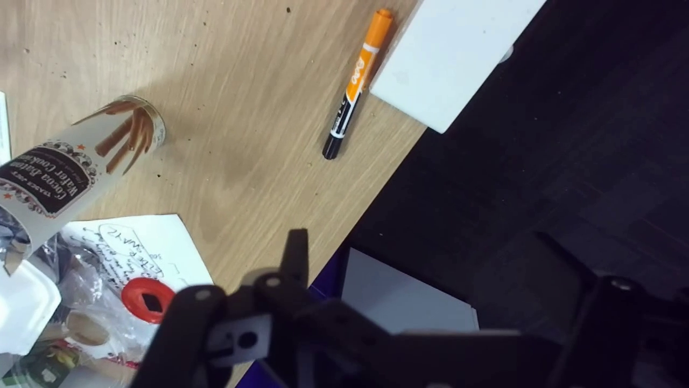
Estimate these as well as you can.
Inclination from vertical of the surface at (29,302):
56 degrees
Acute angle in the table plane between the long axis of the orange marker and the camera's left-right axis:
69 degrees
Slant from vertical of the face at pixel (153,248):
90 degrees
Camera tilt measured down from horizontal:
56 degrees
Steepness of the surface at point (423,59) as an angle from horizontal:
4 degrees
